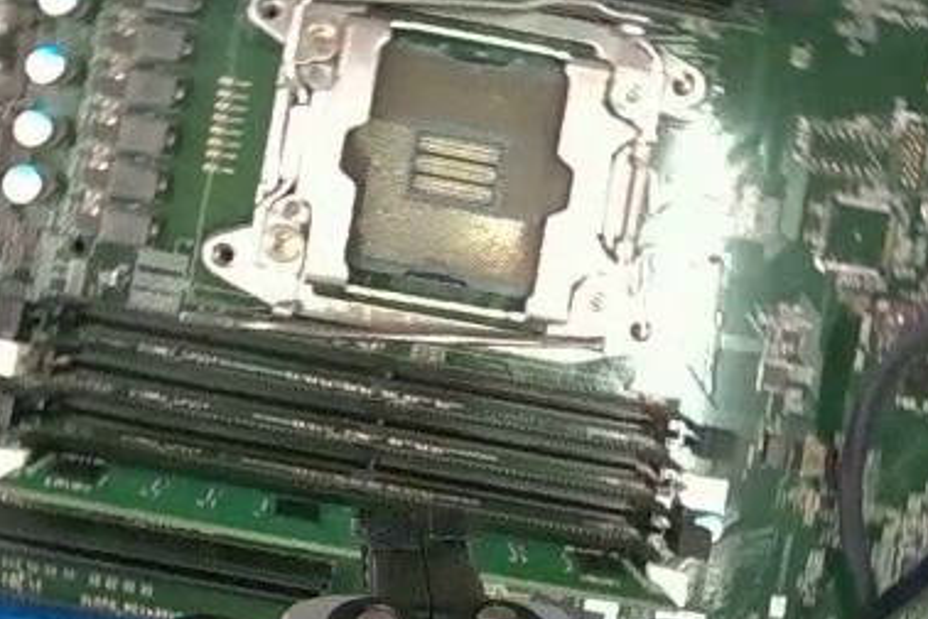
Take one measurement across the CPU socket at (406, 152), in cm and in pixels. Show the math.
Real span ~ 8.4 cm
Opposite edges: (271, 126), (647, 199)
Span in pixels = sqrt((647 - 271)**2 + (199 - 126)**2) = 383 px
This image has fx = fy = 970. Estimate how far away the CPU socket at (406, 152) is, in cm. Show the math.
Depth = focal length * real span / span in pixels = 970 * 8.4 / 383 = 21.3 cm
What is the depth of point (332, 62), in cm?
21.2
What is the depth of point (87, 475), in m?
0.192
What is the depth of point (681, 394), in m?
0.216
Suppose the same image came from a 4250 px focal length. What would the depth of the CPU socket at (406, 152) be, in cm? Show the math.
Depth = focal length * real span / span in pixels = 4250 * 8.4 / 383 = 93.2 cm
